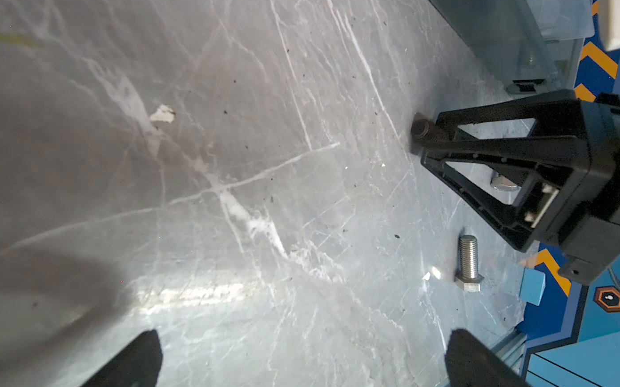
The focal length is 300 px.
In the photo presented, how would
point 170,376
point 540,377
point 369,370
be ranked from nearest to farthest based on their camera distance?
point 170,376 → point 369,370 → point 540,377

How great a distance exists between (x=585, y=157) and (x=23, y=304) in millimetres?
234

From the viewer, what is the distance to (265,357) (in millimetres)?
157

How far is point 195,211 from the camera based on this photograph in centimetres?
11.7

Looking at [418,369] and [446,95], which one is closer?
[446,95]

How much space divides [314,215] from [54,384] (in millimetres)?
116

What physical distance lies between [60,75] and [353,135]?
0.426 ft

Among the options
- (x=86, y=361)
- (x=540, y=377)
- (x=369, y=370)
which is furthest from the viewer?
(x=540, y=377)

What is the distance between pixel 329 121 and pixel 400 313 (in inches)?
6.65

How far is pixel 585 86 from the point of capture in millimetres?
612

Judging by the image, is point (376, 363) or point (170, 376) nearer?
point (170, 376)

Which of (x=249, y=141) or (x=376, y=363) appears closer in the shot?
(x=249, y=141)

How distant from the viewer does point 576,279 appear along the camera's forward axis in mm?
174

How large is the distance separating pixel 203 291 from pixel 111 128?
0.226ft

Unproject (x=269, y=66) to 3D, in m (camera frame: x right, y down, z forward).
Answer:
(-0.018, -0.051, 0.126)

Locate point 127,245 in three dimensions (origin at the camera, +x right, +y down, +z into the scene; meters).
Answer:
(-0.063, 0.017, 0.104)

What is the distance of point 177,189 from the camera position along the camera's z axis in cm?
11.1

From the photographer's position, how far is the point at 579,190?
154 millimetres

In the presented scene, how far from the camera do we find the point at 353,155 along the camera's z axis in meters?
0.173

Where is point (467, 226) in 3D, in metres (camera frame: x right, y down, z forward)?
(0.165, 0.032, 0.318)

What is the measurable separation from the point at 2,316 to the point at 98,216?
0.112ft

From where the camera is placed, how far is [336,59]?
15.1cm

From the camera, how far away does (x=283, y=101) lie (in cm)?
13.4
